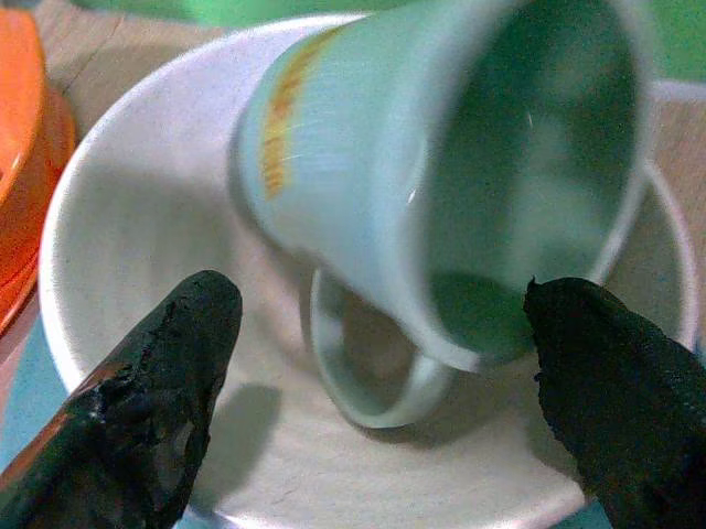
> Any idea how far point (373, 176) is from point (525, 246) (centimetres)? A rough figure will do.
6 centimetres
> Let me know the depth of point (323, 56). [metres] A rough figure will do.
0.10 metres
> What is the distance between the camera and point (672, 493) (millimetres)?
61 millimetres
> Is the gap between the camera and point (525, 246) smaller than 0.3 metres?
yes
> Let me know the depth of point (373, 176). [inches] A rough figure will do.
3 inches
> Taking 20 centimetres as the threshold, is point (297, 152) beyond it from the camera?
no
